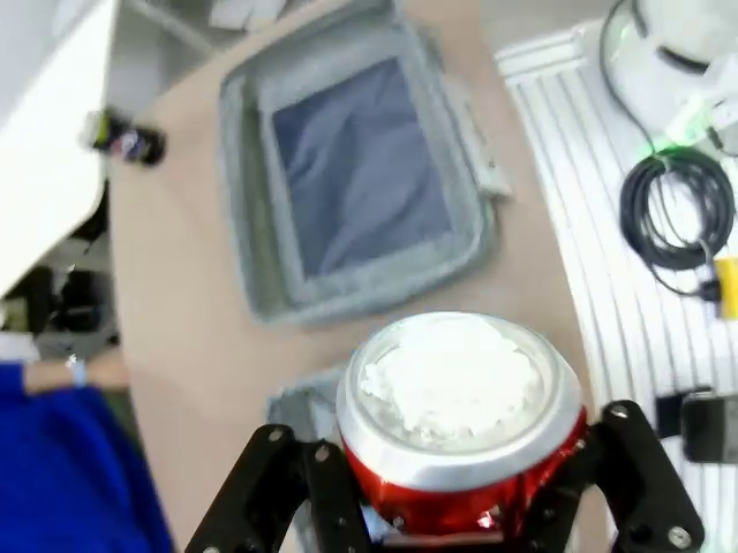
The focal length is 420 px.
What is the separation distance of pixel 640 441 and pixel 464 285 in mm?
289

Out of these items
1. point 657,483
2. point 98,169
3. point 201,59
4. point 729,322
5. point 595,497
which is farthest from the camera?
point 201,59

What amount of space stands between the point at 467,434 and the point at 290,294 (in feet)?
1.148

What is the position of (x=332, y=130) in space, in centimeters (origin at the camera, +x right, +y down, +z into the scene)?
(-3.9, -16.3, 42.7)

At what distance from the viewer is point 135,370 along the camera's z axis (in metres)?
0.528

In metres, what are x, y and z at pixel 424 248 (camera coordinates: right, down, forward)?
(0.052, -0.032, 0.382)

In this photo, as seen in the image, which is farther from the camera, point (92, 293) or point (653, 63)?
point (92, 293)

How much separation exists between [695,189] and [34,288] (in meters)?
2.423

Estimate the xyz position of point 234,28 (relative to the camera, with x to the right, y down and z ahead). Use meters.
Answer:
(-0.584, -1.109, 1.522)

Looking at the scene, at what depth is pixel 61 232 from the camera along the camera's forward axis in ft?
2.096

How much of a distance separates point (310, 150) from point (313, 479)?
1.289 feet

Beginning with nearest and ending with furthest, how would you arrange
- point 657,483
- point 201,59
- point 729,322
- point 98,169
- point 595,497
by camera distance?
point 657,483 < point 595,497 < point 729,322 < point 98,169 < point 201,59

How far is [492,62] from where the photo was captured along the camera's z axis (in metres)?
0.373

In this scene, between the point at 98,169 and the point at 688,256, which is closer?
the point at 688,256

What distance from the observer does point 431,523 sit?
0.270 feet

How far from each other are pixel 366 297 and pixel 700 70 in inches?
15.56

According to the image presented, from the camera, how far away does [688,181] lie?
38.8 cm

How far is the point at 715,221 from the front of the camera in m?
0.372

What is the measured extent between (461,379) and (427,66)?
0.975 feet

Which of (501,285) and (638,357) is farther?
(638,357)

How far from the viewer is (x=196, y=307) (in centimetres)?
48.7

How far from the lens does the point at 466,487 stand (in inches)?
3.18

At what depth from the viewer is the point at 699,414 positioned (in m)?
0.329
